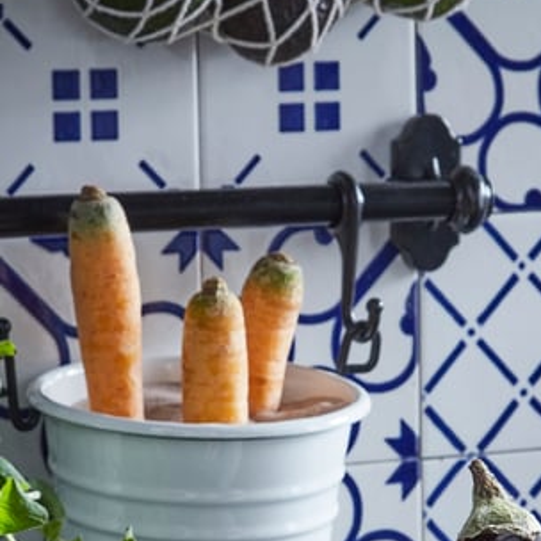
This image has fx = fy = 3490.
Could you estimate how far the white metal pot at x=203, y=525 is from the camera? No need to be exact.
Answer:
60 in, roughly.
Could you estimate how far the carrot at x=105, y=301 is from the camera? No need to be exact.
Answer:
61 in, roughly.
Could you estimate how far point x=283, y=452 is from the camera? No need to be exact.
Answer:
60 in, roughly.
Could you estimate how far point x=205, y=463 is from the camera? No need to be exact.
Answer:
60 in, roughly.
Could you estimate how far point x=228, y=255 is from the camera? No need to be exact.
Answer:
66 in, roughly.
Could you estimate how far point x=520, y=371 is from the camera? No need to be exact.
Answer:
70 in, roughly.
